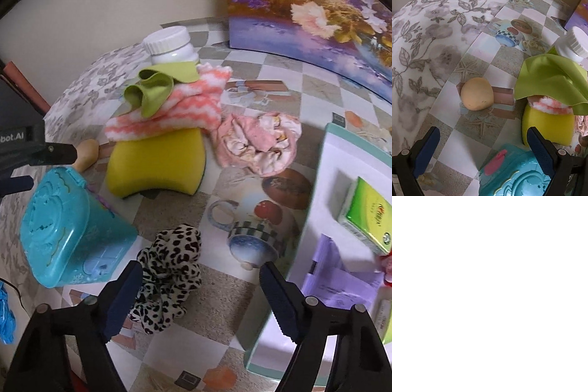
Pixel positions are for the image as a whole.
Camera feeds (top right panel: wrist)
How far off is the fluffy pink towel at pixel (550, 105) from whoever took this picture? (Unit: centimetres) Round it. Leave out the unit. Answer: 14
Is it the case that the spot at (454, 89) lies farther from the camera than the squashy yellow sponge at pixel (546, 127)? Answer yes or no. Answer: yes
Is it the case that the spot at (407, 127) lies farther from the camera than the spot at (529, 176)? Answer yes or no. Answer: yes
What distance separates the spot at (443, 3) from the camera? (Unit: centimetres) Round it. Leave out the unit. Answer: 23
